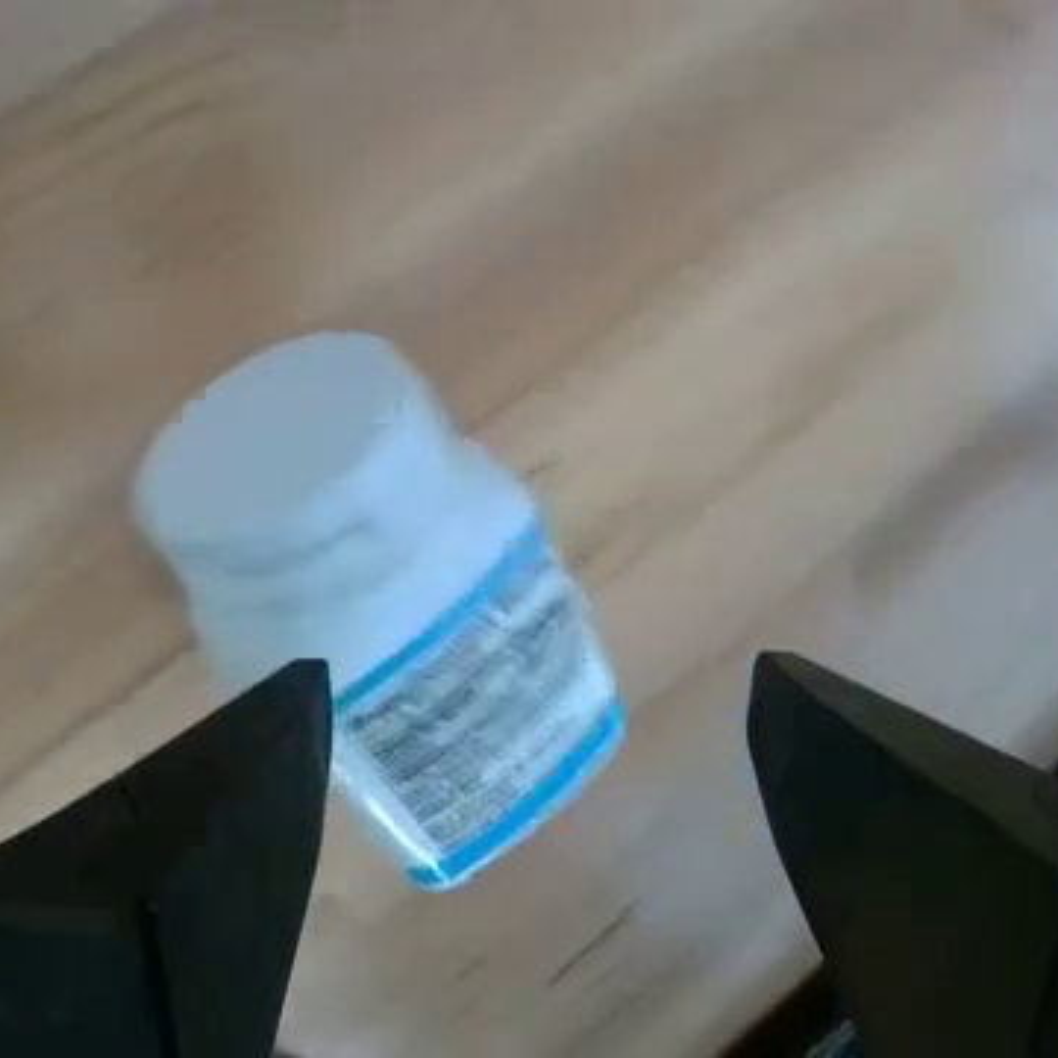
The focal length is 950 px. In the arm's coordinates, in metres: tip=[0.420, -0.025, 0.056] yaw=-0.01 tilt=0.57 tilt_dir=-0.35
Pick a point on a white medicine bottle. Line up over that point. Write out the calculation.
White medicine bottle: pixel (345, 530)
Going straight down, the gripper lands at: (433, 594)
Offset right in the image ~ -0.011 m
Offset up in the image ~ 0.011 m
Image right, in the arm's axes = (cos(yaw), sin(yaw)) = (cos(-0.01), sin(-0.01)) = (1.000, -0.010)
Image up, in the arm's axes = (-sin(yaw), cos(yaw)) = (0.010, 1.000)
Move = offset right * image right + offset up * image up = -0.011 * (1.000, -0.010) + 0.011 * (0.010, 1.000) = (-0.011, 0.011) m
Goal = tip + move = (0.420, -0.025) + (-0.011, 0.011) = (0.409, -0.014) m
Length of the move = sqrt((-0.011)**2 + 0.011**2) = 0.016 m
Lined up to begin with (within 0.02 m)? 0.016 < 0.02, so yes
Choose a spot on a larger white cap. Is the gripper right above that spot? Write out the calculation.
Larger white cap: pixel (307, 451)
Going straight down, the gripper lands at: (433, 594)
Offset right in the image ~ -0.011 m
Offset up in the image ~ 0.018 m
Image right, in the arm's axes = (cos(yaw), sin(yaw)) = (cos(-0.01), sin(-0.01)) = (1.000, -0.010)
Image up, in the arm's axes = (-sin(yaw), cos(yaw)) = (0.010, 1.000)
Move = offset right * image right + offset up * image up = -0.011 * (1.000, -0.010) + 0.018 * (0.010, 1.000) = (-0.011, 0.018) m
Goal = tip + move = (0.420, -0.025) + (-0.011, 0.018) = (0.409, -0.007) m
Length of the move = sqrt((-0.011)**2 + 0.018**2) = 0.021 m
Lined up (within 0.02 m)? 0.021 >= 0.02, so no
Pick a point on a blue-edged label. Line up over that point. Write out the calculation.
Blue-edged label: pixel (483, 718)
Going straight down, the gripper lands at: (433, 594)
Offset right in the image ~ 0.006 m
Offset up in the image ~ -0.023 m
Image right, in the arm's axes = (cos(yaw), sin(yaw)) = (cos(-0.01), sin(-0.01)) = (1.000, -0.010)
Image up, in the arm's axes = (-sin(yaw), cos(yaw)) = (0.010, 1.000)
Move = offset right * image right + offset up * image up = 0.006 * (1.000, -0.010) + (-0.023) * (0.010, 1.000) = (0.006, -0.023) m
Goal = tip + move = (0.420, -0.025) + (0.006, -0.023) = (0.426, -0.048) m
Length of the move = sqrt(0.006**2 + (-0.023)**2) = 0.024 m
Lined up to begin with (within 0.02 m)? 0.024 >= 0.02, so no
